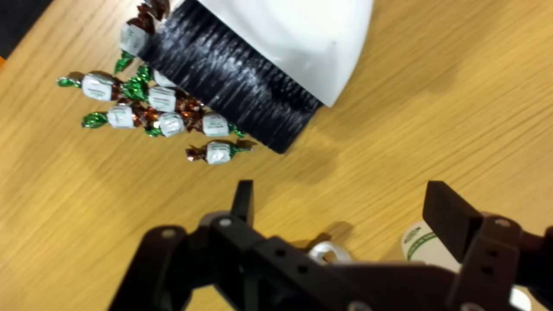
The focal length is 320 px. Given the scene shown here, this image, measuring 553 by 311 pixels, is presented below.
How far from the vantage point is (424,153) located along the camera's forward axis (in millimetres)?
331

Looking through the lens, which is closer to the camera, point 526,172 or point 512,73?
point 512,73

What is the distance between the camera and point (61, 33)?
0.248 m

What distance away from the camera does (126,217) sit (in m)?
0.337

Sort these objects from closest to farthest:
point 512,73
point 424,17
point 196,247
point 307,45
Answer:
1. point 196,247
2. point 307,45
3. point 424,17
4. point 512,73

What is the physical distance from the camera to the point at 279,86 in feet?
0.852

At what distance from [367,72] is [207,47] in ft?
0.462

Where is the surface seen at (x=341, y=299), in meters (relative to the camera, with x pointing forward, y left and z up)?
(0.072, -0.014, -0.032)

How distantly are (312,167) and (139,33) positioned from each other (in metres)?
0.196

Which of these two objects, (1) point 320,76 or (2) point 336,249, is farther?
(2) point 336,249

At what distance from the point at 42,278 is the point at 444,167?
471 millimetres

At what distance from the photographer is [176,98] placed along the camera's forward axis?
270 mm

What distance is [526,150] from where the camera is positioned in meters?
0.338

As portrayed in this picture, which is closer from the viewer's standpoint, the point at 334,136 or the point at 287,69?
the point at 287,69

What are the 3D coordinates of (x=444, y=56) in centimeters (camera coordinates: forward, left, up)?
(28.3, -14.8, 8.9)

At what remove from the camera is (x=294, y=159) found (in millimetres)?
322

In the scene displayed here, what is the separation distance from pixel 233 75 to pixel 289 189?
0.141 metres

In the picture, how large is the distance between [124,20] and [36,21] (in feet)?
0.214

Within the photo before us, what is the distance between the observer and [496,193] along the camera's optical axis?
1.196ft

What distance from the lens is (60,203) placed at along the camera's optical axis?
32.1cm

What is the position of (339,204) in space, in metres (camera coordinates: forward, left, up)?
(0.354, -0.068, -0.054)

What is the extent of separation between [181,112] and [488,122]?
0.299 meters

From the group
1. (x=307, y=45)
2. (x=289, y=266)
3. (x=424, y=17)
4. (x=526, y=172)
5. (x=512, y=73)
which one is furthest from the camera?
(x=526, y=172)
